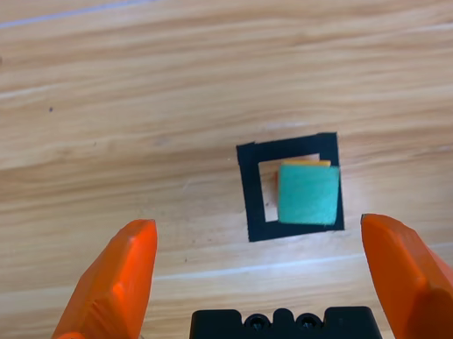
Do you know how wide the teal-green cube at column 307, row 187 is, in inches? Close to 1.8 inches.
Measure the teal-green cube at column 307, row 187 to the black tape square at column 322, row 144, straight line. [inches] The distance is about 3.6 inches.
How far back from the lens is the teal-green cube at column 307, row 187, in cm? Estimated at 27.7 centimeters.
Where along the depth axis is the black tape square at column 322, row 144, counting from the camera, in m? The depth is 0.350 meters.
